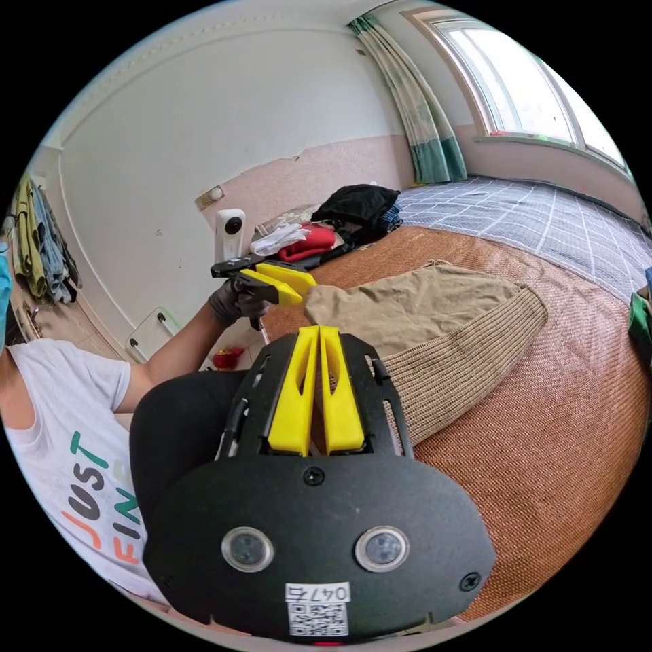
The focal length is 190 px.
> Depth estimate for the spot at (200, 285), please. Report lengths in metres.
about 1.527 m
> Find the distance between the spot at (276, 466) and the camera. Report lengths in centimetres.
about 4.8 cm
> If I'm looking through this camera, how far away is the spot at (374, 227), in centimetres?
about 81.2 cm
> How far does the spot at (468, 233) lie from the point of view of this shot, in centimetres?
about 60.4 cm
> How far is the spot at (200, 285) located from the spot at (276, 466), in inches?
about 77.1 in
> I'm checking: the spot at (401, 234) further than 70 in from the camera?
no
